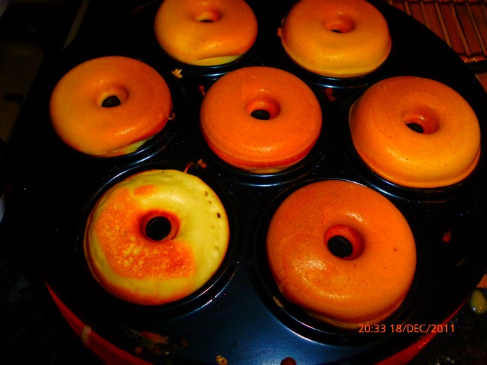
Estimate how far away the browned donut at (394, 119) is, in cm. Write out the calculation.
Opposite edges: (350, 132), (480, 132)
Real size ~ 7.6 cm
Size in pixels = 480 - 350 = 130 px
Focal length ~ 390 px
Depth = focal length * real size / size in pixels = 390 * 7.6 / 130 = 22.8 cm
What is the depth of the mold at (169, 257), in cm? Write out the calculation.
Opposite edges: (82, 235), (237, 235)
Real size ~ 8.2 cm
Size in pixels = 237 - 82 = 155 px
Depth = focal length * real size / size in pixels = 390 * 8.2 / 155 = 20.6 cm
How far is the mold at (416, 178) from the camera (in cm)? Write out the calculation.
Opposite edges: (340, 144), (486, 144)
Real size ~ 9.0 cm
Size in pixels = 486 - 340 = 146 px
Depth = focal length * real size / size in pixels = 390 * 9.0 / 146 = 24.0 cm
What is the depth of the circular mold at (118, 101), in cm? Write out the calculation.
Opposite edges: (49, 106), (173, 106)
Real size ~ 7.9 cm
Size in pixels = 173 - 49 = 124 px
Depth = focal length * real size / size in pixels = 390 * 7.9 / 124 = 24.8 cm
